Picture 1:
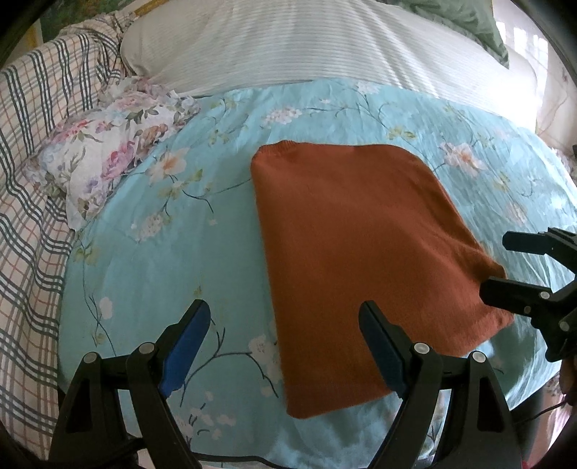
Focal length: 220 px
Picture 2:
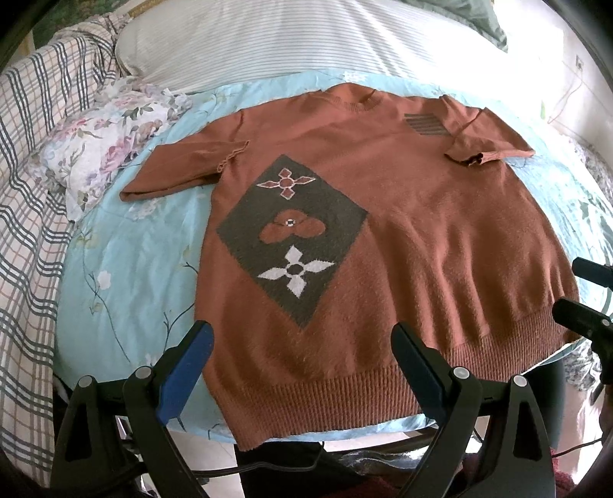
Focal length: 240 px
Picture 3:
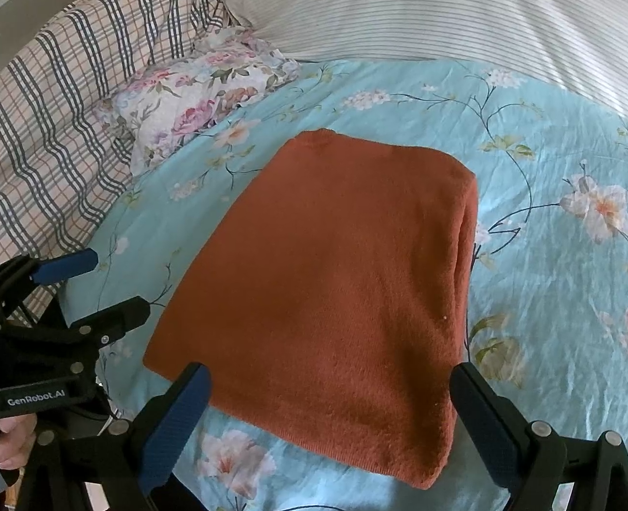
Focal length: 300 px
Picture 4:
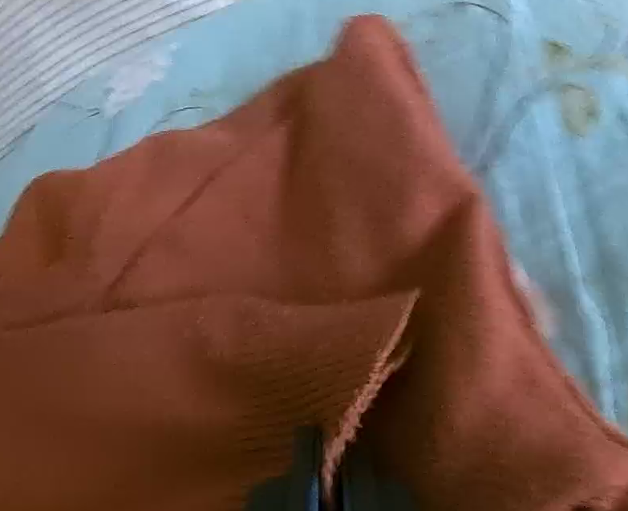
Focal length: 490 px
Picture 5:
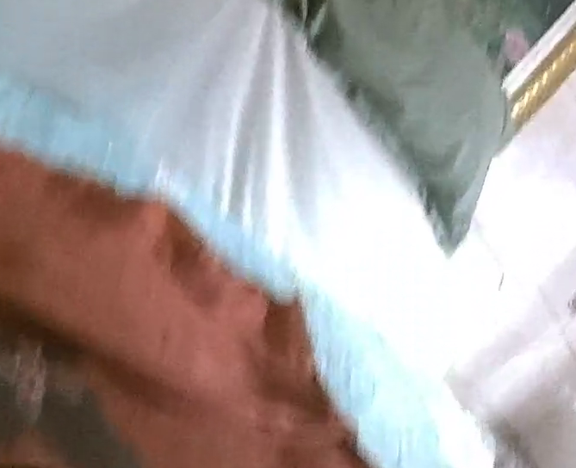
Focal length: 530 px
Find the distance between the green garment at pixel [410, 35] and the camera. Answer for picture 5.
The green garment at pixel [410, 35] sits about 79.8 cm away.
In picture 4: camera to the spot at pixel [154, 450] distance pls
13.9 cm or so.
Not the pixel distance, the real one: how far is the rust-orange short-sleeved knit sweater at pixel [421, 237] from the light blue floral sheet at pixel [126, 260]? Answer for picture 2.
Roughly 37.8 cm.
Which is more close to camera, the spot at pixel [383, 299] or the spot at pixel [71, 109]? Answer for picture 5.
The spot at pixel [71, 109] is nearer.
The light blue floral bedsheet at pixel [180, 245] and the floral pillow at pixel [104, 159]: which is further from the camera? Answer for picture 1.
The floral pillow sits farther back.
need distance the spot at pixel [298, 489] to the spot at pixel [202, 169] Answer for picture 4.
~16.2 cm
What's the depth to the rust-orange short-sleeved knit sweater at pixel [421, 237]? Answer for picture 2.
It's about 21.7 cm away.
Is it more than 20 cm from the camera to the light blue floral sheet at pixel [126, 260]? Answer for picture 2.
yes
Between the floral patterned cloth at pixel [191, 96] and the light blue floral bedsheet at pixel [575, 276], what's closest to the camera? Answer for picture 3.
I'd say the light blue floral bedsheet.
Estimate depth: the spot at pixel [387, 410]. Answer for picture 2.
Maybe 14.9 cm.
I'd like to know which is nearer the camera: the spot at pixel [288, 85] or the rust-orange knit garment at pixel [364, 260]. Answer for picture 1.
That would be the rust-orange knit garment at pixel [364, 260].
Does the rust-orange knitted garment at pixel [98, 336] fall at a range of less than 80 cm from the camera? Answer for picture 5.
yes
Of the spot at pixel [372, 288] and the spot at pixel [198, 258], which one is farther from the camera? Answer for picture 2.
The farther one is the spot at pixel [198, 258].
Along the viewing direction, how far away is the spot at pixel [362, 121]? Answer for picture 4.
Depth: 17.5 cm.
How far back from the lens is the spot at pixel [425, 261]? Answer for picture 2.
Roughly 19.8 cm from the viewpoint.
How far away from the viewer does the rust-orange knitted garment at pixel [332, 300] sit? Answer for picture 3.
19.5 cm or so.
